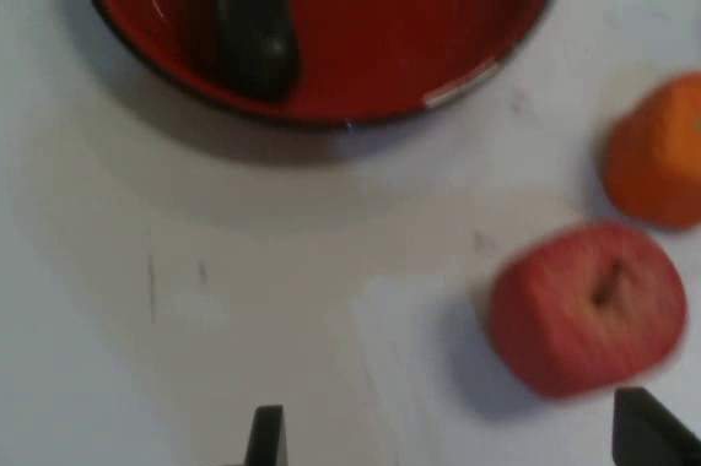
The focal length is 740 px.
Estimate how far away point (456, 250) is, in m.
0.35
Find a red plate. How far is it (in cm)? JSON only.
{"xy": [406, 74], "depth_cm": 36.7}
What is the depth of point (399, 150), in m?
0.36
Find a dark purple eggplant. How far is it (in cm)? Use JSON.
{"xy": [252, 44], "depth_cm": 33.1}
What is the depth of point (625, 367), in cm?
28.0
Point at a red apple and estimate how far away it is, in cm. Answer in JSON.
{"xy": [588, 307], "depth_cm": 28.3}
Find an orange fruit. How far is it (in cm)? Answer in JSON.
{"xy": [656, 152], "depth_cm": 31.7}
